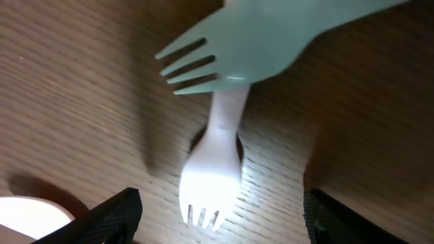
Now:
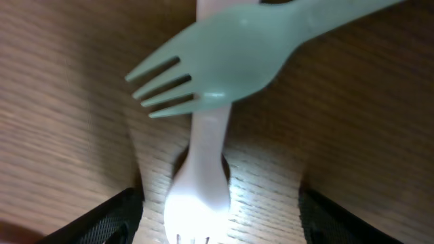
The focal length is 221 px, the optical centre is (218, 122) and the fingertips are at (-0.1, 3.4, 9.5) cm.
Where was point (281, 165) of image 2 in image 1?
[292, 150]
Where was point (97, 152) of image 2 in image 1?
[124, 123]
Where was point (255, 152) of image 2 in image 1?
[268, 136]
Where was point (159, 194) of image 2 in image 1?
[176, 168]
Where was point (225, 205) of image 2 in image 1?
[236, 182]
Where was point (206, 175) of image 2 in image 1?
[221, 151]
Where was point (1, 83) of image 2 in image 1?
[49, 55]
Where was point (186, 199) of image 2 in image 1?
[201, 173]
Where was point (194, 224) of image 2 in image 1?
[207, 196]
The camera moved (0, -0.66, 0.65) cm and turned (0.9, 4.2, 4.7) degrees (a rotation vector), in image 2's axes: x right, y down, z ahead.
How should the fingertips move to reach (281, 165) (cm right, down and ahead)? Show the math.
In image 1: (292, 150)
Lens distortion: small
With the camera's turn undone = (292, 150) rotated by (-0.9, -4.2, -4.7) degrees = (277, 147)
Disparity in y = 147 − 165 = -18 px
Pixels from centre = 147 − 122 = 25 px
Depth = (focal length × move down − pixels from centre × move ahead) ÷ disparity = (221 × (-0.66) − 25 × 0.65) ÷ (-18) = (-145.86 − 16.25) ÷ (-18) = -162.11 ÷ (-18) = 9.0 cm
Right of the camera = (x − centre x) × depth ÷ focal length = (281 − 218) × 9.0 ÷ 221 = 2.6 cm
Down from the camera = (y − centre y) × depth ÷ focal length = (165 − 122) × 9.0 ÷ 221 = 1.8 cm
Offset = (right, down, depth) − fingertips = (2.6, 1.8, 9.0) − (-0.1, 3.4, 9.5) = (2.7, -1.6, -0.5) cm
Is that point where the fingertips would close? maybe
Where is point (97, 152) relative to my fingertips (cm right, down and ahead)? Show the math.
In image 1: (124, 123)
Lens distortion: small
With the camera's turn undone = (124, 123) rotated by (-0.9, -4.2, -4.7) degrees = (105, 135)
Disparity in y = 135 − 152 = -17 px
Pixels from centre = 135 − 122 = 13 px
Depth = (focal length × move down − pixels from centre × move ahead) ÷ disparity = (221 × (-0.66) − 13 × 0.65) ÷ (-17) = (-145.86 − 8.45) ÷ (-17) = -154.31 ÷ (-17) = 9.1 cm
Right of the camera = (x − centre x) × depth ÷ focal length = (97 − 218) × 9.1 ÷ 221 = -5.0 cm
Down from the camera = (y − centre y) × depth ÷ focal length = (152 − 122) × 9.1 ÷ 221 = 1.2 cm
Offset = (right, down, depth) − fingertips = (-5.0, 1.2, 9.1) − (-0.1, 3.4, 9.5) = (-4.9, -2.2, -0.4) cm
Is that point where the fingertips would close? no
